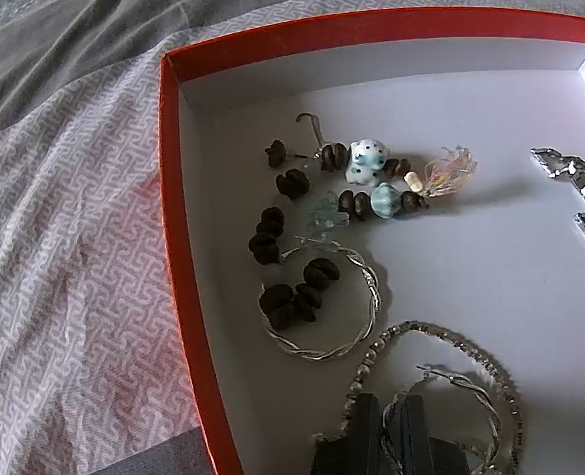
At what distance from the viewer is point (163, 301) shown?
0.136 meters

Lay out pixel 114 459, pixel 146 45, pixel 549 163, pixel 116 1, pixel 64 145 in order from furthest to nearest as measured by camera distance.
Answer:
1. pixel 116 1
2. pixel 146 45
3. pixel 64 145
4. pixel 549 163
5. pixel 114 459

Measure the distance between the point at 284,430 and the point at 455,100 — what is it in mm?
148

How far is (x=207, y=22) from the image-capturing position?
0.202m

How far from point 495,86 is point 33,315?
0.710 ft

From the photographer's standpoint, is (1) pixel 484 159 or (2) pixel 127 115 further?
(2) pixel 127 115

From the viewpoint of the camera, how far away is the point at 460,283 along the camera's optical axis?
0.132m

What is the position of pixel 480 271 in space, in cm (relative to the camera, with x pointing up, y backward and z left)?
(-1.1, -13.3, -6.4)

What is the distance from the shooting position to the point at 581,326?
0.121m

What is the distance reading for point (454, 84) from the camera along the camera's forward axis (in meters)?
0.170

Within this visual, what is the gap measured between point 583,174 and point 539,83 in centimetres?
6.4

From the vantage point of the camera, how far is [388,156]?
155mm

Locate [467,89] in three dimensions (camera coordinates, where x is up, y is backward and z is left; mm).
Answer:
(69, -169, -75)

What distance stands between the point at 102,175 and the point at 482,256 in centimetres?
15.3

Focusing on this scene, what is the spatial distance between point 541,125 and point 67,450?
22.8 cm

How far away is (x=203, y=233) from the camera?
0.135 m

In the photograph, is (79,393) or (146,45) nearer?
(79,393)

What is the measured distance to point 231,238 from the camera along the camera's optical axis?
14.2 cm

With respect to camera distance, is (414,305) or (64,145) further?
(64,145)

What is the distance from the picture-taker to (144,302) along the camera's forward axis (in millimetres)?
136

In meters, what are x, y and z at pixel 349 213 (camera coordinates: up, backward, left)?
(0.008, -0.144, -0.019)

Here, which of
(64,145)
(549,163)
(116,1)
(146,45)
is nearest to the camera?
(549,163)

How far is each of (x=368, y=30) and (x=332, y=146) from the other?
5.0cm
